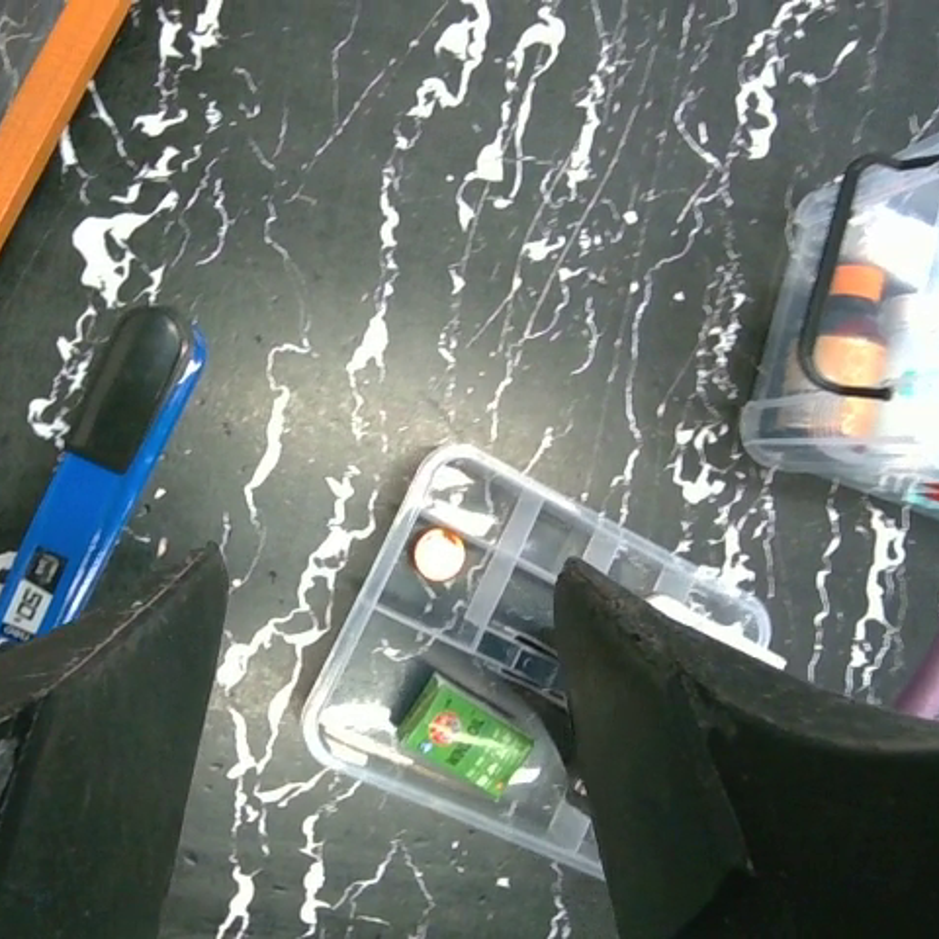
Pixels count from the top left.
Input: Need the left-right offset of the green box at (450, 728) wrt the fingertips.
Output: 0.027m to the right.
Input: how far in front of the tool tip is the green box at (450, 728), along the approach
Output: 0.056m.
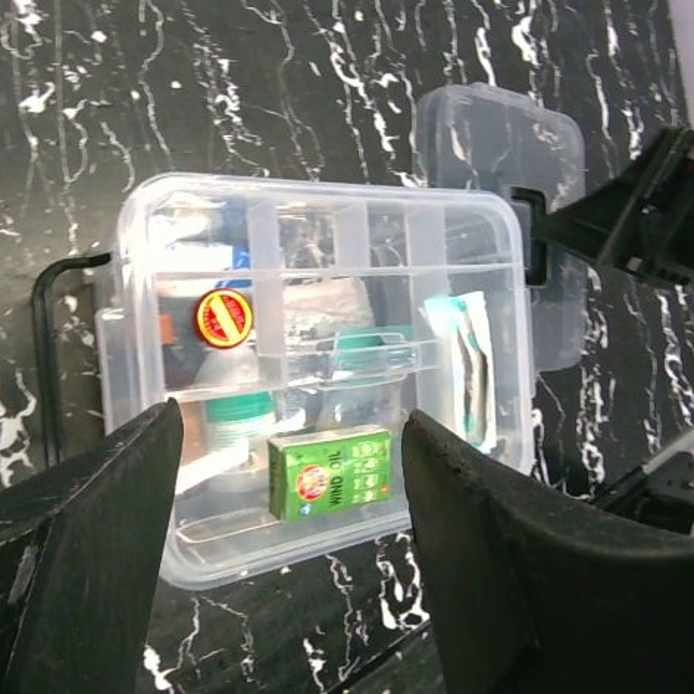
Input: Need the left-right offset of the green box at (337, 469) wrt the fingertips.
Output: 0.020m to the right.
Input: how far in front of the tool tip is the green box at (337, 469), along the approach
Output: 0.040m.
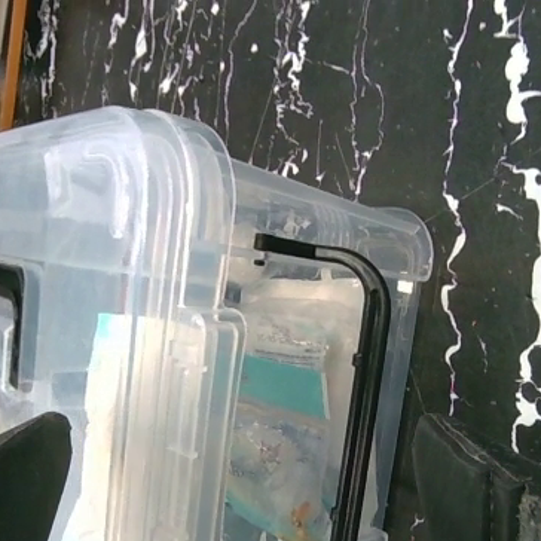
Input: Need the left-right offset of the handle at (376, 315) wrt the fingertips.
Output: 0.038m to the right.
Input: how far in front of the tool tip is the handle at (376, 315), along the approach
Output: 0.031m.
